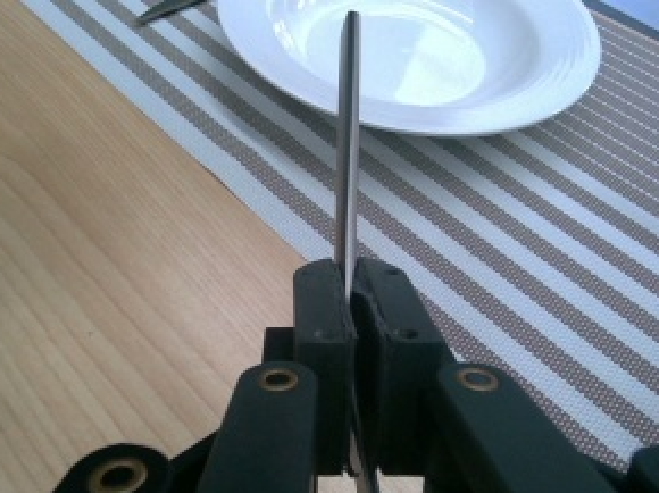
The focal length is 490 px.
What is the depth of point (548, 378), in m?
0.20
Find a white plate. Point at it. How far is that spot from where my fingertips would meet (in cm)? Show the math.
Where the fingertips would meet: at (340, 310), depth ≈ 11.2 cm
White plate: at (478, 64), depth ≈ 29.2 cm
Ahead = object depth - fingertip depth = 29.2 - 11.2 = 18.0 cm
Right of the fingertips ≈ 9.7 cm
Down from the fingertips ≈ -13.3 cm
Distance = sqrt(ahead^2 + right^2 + down^2) = sqrt(18.0^2 + 9.7^2 + (-13.3)^2) = 24.4 cm
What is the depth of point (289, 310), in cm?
20.8
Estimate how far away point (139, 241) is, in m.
0.22
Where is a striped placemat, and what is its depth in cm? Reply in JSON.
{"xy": [580, 232], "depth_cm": 23.8}
